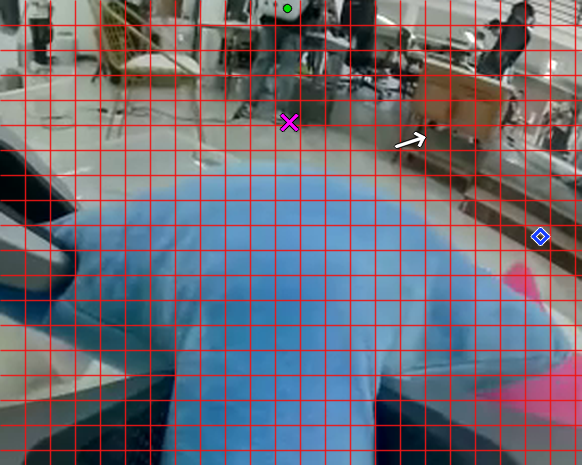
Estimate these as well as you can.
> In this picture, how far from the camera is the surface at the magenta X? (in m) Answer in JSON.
{"estimate_m": 2.6}
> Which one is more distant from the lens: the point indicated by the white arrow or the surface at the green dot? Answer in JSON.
{"estimate": "point indicated by the white arrow"}
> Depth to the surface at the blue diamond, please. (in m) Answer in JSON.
{"estimate_m": 1.4}
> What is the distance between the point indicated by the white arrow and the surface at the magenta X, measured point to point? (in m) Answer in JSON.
{"estimate_m": 1.2}
